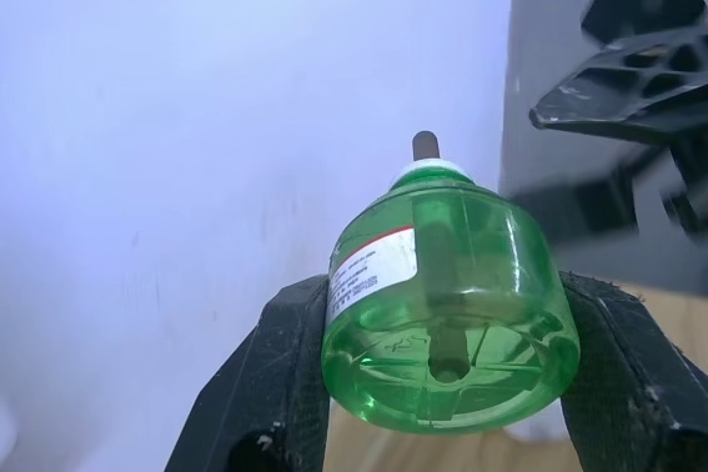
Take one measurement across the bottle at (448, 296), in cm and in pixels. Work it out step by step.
Physical size ≈ 3.9 cm
Endpoints: (328, 286), (568, 307)
Apparent size = √((568 - 328)² + (307 - 286)²) = 241 px
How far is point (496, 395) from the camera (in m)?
0.084
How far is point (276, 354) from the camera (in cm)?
6.8
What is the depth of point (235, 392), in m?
0.063
